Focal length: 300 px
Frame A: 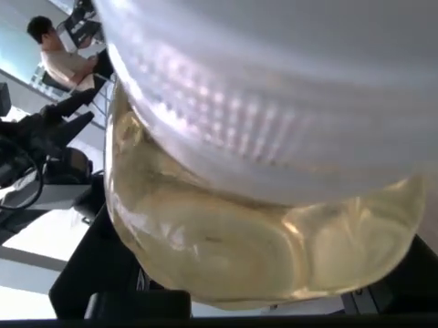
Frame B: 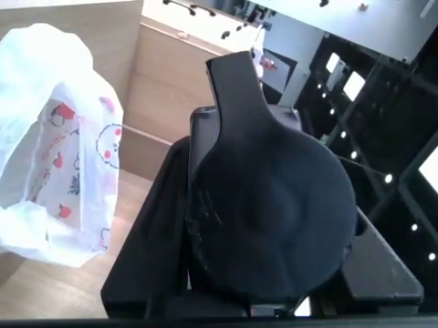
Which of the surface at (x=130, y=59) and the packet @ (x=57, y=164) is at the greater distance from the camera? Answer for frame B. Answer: the surface at (x=130, y=59)
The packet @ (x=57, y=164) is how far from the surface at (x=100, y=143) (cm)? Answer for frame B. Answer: 10.7 cm
